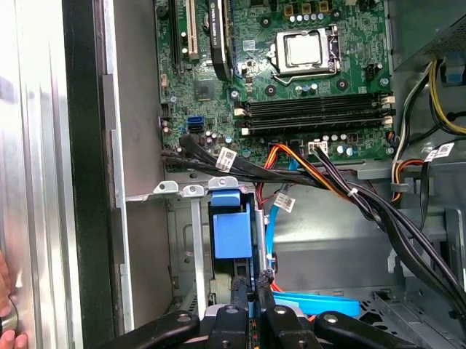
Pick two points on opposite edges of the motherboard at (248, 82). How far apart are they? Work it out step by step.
Physical size ≈ 24.3 cm
Edges: (159, 82), (389, 82)
Size in pixels = 389 − 159 = 230 px
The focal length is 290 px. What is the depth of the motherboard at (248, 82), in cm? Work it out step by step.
Distance = focal length × physical size / size in pixels = 290 × 24.3 / 230 = 30.6 cm
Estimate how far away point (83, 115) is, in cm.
15.6
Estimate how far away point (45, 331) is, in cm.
33.7
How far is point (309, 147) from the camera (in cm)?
28.3
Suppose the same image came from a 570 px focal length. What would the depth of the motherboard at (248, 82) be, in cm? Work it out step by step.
Distance = focal length × physical size / size in pixels = 570 × 24.3 / 230 = 60.2 cm
